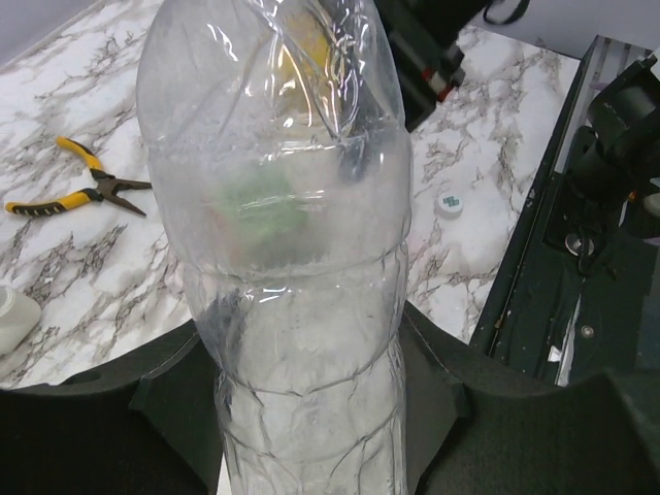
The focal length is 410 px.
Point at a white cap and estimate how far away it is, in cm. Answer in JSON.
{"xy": [450, 203], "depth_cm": 45.4}
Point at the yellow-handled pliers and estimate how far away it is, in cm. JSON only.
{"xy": [110, 185], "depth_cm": 45.6}
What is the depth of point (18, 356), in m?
0.372
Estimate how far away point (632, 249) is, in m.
0.440
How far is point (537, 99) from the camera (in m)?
0.558
